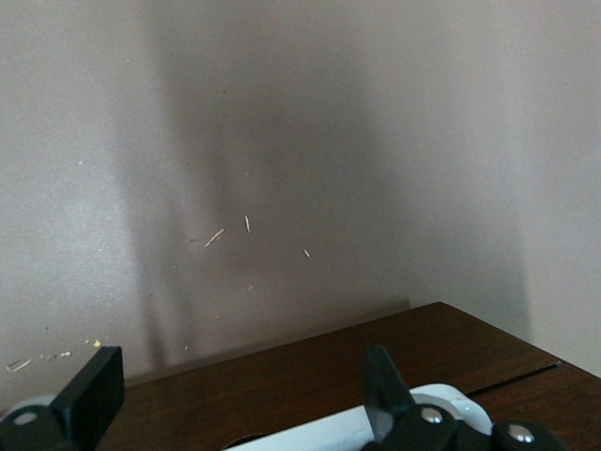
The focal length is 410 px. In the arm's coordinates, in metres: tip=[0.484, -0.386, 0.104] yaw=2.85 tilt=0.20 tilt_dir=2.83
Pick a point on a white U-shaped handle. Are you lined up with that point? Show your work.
White U-shaped handle: at (349, 428)
Going straight down, the gripper lands at: (220, 284)
Error right in the image ≈ 0.037 m
Error up in the image ≈ -0.021 m
Image right, in the arm's axes = (cos(yaw), sin(yaw)) = (cos(2.85), sin(2.85)) = (-0.958, 0.287)
Image up, in the arm's axes = (-sin(yaw), cos(yaw)) = (-0.287, -0.958)
Move = error right × image right + error up × image up = 0.037 × (-0.958, 0.287) + (-0.021) × (-0.287, -0.958) = (-0.029, 0.031) m
Target = tip + move = (0.484, -0.386) + (-0.029, 0.031) = (0.455, -0.355) m
Distance to move = √((-0.029)² + 0.031²) = 0.042 m
Lined up (within 0.02 m)? 0.042 ≥ 0.02, so no
